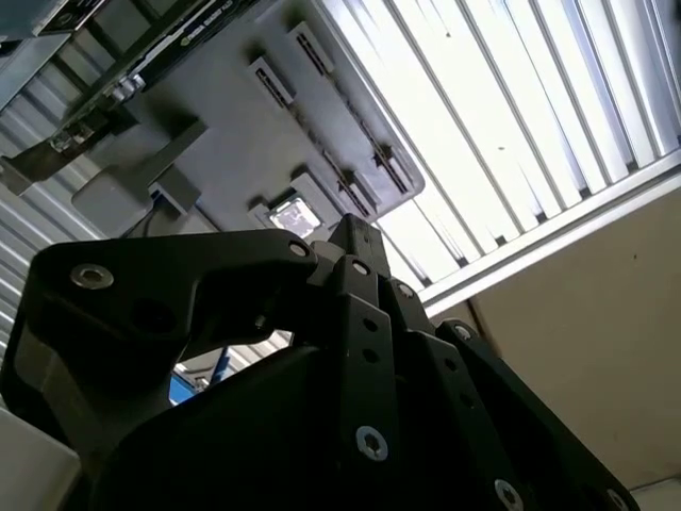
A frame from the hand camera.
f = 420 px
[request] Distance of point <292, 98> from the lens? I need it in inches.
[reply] 11.9 inches.
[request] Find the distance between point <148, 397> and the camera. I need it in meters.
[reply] 0.071 meters.
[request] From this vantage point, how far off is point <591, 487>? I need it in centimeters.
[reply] 7.3 centimeters.
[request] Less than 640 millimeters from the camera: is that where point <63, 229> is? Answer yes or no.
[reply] Yes.
